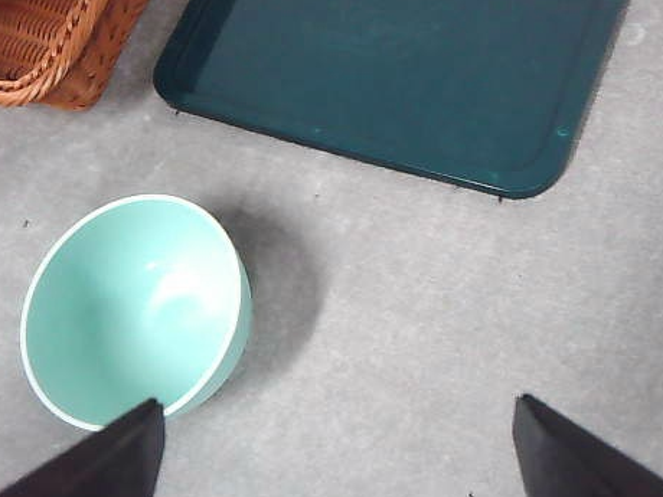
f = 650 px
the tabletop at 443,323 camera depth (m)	0.331
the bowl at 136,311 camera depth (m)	0.380
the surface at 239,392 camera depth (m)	0.349
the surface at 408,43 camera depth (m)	0.391
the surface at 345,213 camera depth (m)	0.368
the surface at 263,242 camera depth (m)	0.376
